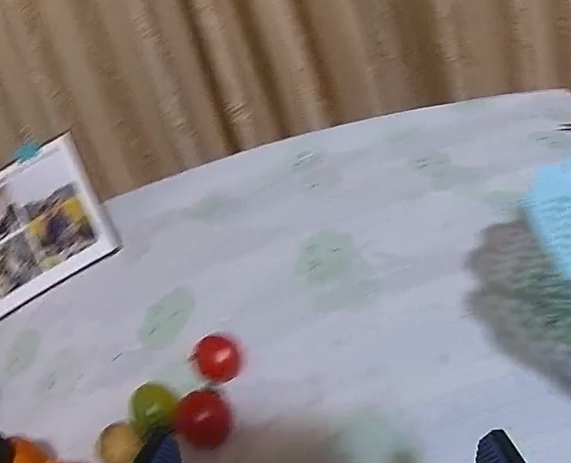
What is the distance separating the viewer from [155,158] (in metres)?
0.940

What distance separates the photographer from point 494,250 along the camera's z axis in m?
0.276

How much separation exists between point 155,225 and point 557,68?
951 mm

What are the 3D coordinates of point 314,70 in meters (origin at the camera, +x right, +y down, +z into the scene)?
(0.051, -0.316, 0.877)

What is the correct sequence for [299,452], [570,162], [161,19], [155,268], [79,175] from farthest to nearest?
[161,19] > [79,175] > [155,268] > [570,162] > [299,452]

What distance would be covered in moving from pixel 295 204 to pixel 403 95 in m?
0.650

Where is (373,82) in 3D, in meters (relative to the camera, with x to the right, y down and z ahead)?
(0.161, -0.290, 0.860)

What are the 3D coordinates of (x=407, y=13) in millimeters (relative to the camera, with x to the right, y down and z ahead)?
(235, -457, 865)

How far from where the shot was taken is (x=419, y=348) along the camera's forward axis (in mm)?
222

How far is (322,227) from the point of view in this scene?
0.374m

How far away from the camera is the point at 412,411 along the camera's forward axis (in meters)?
0.188

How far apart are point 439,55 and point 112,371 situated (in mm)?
816

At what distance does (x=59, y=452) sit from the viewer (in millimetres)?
233

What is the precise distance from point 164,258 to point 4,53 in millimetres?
710

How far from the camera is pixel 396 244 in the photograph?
1.040 feet

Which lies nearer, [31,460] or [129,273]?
[31,460]

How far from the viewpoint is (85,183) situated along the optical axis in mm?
470

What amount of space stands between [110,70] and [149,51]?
121 millimetres

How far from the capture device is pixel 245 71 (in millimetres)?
866

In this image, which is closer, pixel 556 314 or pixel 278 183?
pixel 556 314

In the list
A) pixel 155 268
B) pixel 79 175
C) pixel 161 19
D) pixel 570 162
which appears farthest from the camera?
pixel 161 19

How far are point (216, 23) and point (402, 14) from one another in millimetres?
373

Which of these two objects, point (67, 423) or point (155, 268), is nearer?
point (67, 423)
